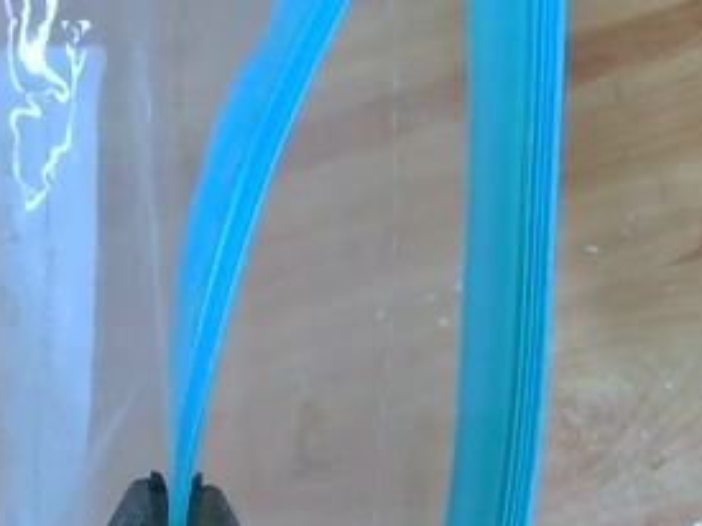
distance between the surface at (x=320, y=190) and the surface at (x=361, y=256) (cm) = 2.3
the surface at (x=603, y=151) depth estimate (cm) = 34.5
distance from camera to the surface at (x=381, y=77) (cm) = 34.3
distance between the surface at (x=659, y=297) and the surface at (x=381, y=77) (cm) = 10.5
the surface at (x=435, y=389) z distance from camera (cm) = 33.3
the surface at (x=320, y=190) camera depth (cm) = 33.7
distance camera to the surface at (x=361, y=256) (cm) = 33.6
